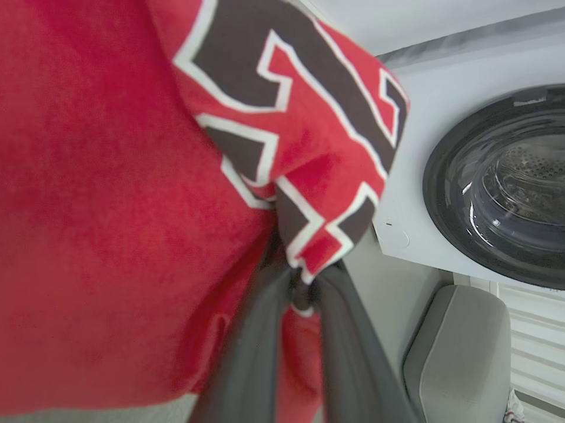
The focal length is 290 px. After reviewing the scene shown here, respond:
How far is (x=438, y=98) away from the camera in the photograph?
456mm

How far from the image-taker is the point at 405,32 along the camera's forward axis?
1.763ft

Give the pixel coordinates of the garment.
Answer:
(69, 206)

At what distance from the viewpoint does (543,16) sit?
16.60 inches

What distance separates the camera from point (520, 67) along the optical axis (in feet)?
1.22

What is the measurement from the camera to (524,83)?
379mm

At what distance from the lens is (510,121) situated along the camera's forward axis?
0.41 metres

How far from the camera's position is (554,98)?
1.194 feet

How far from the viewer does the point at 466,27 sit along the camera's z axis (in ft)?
1.58

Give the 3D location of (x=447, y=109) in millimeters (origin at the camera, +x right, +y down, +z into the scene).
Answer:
(275, -171, 460)
